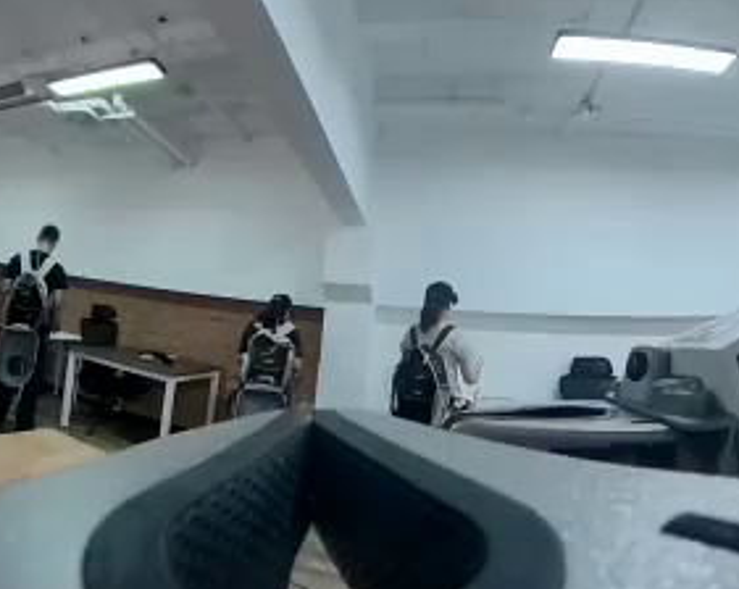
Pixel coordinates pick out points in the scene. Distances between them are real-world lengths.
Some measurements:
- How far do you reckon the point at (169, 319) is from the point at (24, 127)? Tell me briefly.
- The distance is about 3.21m.
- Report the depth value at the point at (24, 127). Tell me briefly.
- About 3.53m from the camera.
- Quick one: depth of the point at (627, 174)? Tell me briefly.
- The depth is 3.35m.
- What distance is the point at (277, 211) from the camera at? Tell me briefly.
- Close to 3.69m.
